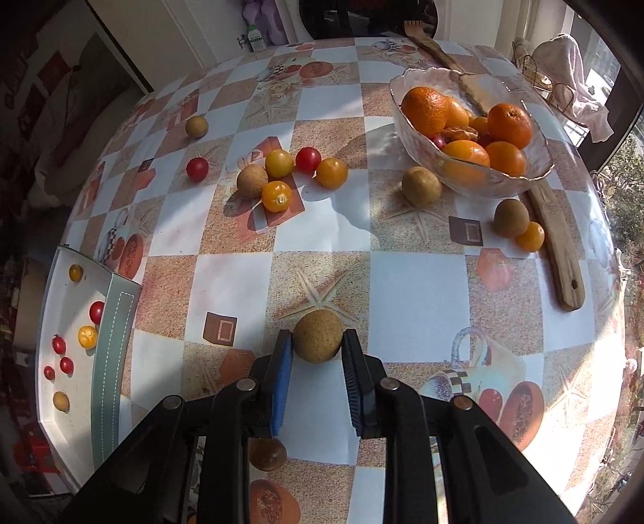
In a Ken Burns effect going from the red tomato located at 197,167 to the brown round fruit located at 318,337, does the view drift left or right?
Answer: right
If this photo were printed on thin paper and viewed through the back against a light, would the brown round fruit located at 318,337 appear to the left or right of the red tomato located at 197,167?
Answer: left
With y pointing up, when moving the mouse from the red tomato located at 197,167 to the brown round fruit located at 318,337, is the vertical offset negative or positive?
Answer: negative
